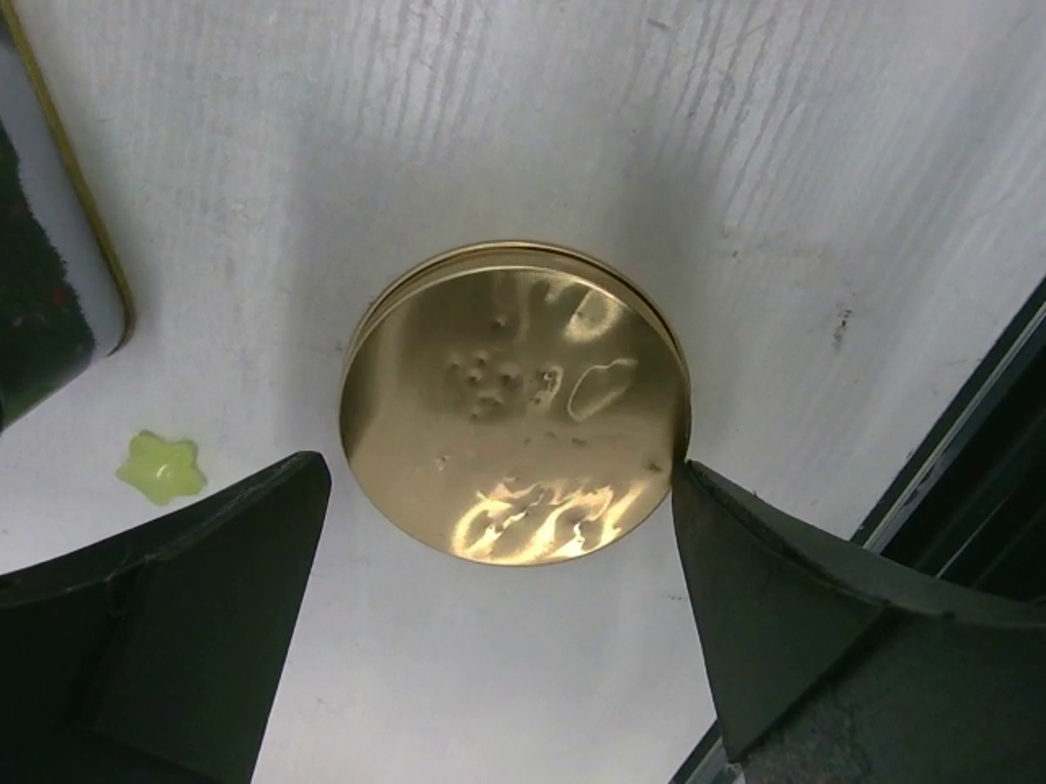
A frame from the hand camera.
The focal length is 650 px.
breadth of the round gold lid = 7.5 centimetres
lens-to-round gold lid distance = 13.3 centimetres
